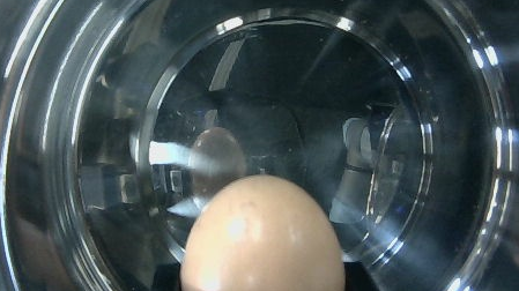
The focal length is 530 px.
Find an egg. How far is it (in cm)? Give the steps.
Location: (261, 268)
Edges: (180, 276), (343, 276)
Apparent span = 343 − 180 = 163 px
True span ≈ 4.2 cm
Distance from the camera = focal length × true span ÷ apparent span = 530 × 4.2 ÷ 163 = 13.7 cm
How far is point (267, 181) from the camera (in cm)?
14.8
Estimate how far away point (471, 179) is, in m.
0.238
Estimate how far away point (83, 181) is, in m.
0.204
